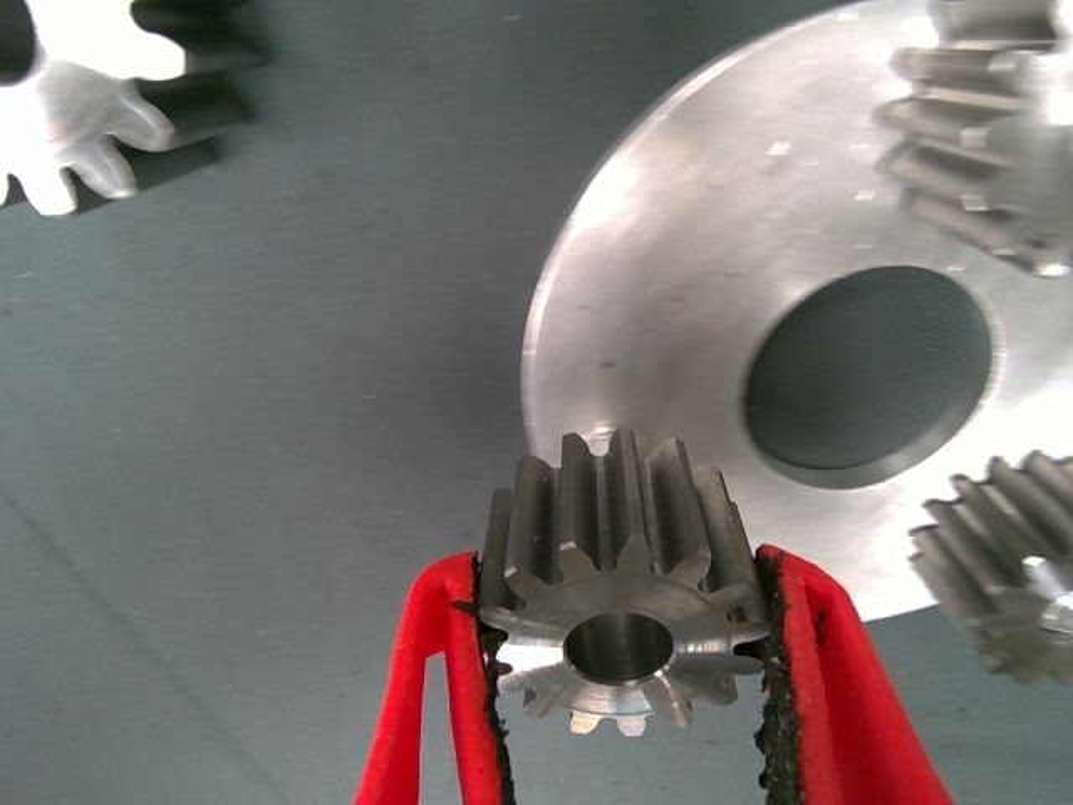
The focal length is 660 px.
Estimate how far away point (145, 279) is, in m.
0.13
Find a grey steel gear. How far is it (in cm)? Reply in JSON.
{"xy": [621, 596], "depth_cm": 8.3}
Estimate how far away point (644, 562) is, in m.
0.08
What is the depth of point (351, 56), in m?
0.11
